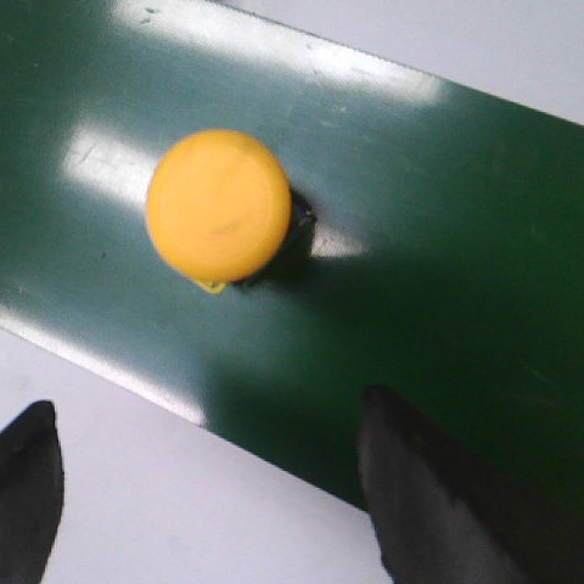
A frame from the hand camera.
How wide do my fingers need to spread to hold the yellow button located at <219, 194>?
About 3.7 cm
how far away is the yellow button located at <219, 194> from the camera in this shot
About 14.1 cm
